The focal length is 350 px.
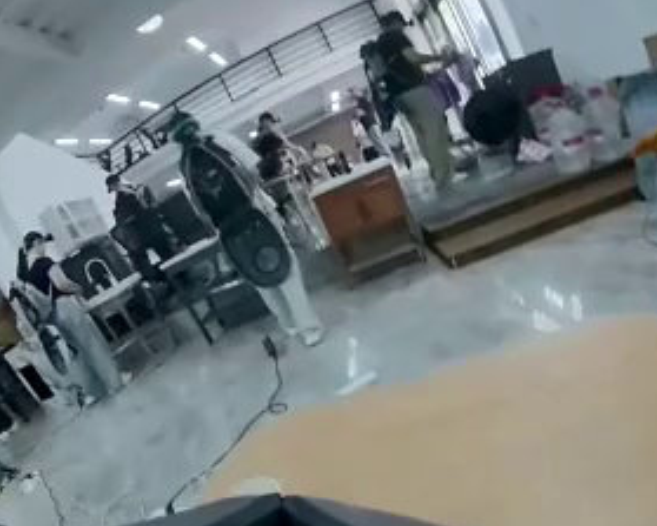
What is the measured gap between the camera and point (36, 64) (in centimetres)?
232.4

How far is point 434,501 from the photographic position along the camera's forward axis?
45.1cm

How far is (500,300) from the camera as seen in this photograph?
1753mm

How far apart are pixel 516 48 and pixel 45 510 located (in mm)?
6252

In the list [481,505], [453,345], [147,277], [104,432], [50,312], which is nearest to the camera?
[481,505]

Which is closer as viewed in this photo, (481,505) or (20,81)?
(481,505)

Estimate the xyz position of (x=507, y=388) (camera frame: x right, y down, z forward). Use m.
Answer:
(0.344, 0.225, 0.611)

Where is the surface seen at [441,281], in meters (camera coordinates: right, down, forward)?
(0.718, 0.110, 2.208)

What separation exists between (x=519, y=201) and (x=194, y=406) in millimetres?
2656

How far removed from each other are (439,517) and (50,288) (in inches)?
137.25

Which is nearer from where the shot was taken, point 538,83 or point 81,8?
point 81,8

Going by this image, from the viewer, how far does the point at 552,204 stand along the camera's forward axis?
7.756 ft

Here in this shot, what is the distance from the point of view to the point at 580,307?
143.8 centimetres

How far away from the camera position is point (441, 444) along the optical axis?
54.9cm

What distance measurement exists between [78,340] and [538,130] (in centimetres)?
447.5

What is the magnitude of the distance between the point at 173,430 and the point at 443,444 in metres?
1.805

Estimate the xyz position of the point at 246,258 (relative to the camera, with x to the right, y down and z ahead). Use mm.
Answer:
(-479, -34, 2007)

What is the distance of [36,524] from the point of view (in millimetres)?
1256

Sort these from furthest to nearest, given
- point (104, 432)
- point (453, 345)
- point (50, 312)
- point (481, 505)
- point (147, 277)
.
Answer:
point (147, 277) → point (50, 312) → point (104, 432) → point (453, 345) → point (481, 505)

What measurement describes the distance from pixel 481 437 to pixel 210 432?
5.059 ft

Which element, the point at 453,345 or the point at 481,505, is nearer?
the point at 481,505

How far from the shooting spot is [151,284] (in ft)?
10.783

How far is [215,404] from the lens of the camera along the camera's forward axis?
1897 millimetres
